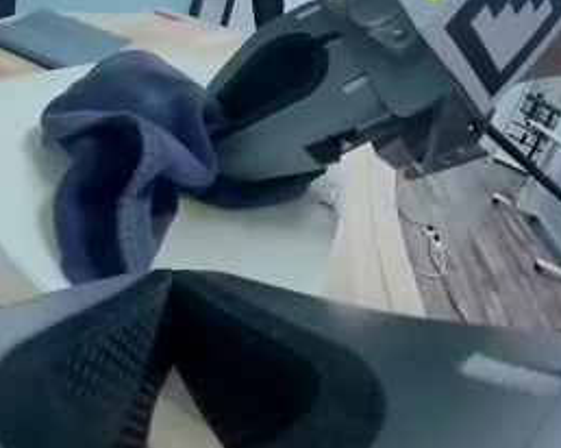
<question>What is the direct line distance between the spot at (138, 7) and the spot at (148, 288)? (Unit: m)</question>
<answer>Around 1.825 m, point to point.</answer>
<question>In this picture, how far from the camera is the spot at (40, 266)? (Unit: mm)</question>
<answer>Estimated at 97 mm.</answer>
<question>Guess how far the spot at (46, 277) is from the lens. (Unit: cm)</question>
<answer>Looks like 9.6 cm.</answer>
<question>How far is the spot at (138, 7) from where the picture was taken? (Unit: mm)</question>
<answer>The depth is 1354 mm.</answer>
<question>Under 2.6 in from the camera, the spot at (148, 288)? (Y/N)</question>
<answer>N</answer>
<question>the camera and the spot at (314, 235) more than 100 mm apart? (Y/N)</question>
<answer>Y</answer>
